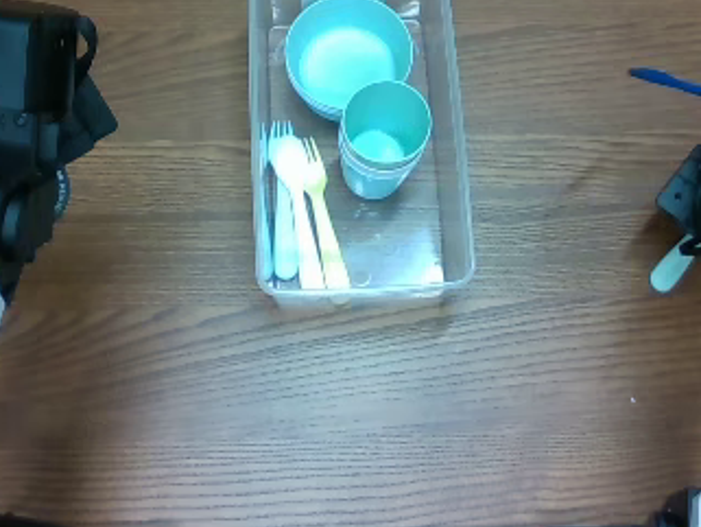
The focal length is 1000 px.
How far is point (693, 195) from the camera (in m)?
0.85
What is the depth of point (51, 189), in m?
0.51
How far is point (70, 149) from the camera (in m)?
0.66
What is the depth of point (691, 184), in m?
0.85
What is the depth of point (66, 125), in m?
0.65
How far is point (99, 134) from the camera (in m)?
0.68
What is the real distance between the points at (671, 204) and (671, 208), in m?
0.004
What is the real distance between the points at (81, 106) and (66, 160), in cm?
4.0
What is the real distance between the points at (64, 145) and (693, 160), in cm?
52.6
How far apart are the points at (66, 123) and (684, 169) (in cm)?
51.9
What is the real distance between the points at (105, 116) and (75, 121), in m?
0.03
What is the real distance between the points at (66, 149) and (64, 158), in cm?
0.6
